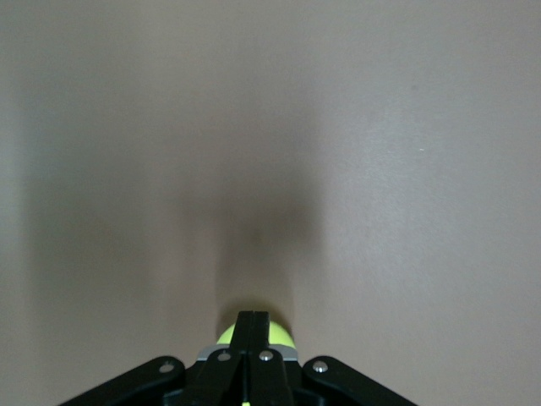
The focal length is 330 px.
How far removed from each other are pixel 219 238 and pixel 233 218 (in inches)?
0.79

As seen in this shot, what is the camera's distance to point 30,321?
0.300m

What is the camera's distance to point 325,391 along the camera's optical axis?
0.100m

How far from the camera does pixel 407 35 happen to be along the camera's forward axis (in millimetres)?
230

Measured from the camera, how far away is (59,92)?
10.59 inches

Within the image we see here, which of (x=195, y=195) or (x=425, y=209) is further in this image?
(x=195, y=195)

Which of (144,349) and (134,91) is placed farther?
(144,349)

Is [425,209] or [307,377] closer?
[307,377]

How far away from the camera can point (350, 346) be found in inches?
10.26

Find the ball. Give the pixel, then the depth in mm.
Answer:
[283, 334], 249 mm

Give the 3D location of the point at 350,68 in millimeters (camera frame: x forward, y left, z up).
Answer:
(238, -56, 100)

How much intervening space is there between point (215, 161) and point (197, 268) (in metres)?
0.089

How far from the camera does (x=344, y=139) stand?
0.799ft

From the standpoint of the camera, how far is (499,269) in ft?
0.783

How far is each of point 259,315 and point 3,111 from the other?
287mm

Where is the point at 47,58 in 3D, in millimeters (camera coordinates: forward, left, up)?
(268, 186, 122)

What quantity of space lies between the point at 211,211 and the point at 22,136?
0.582 ft

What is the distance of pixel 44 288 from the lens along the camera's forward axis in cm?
29.4
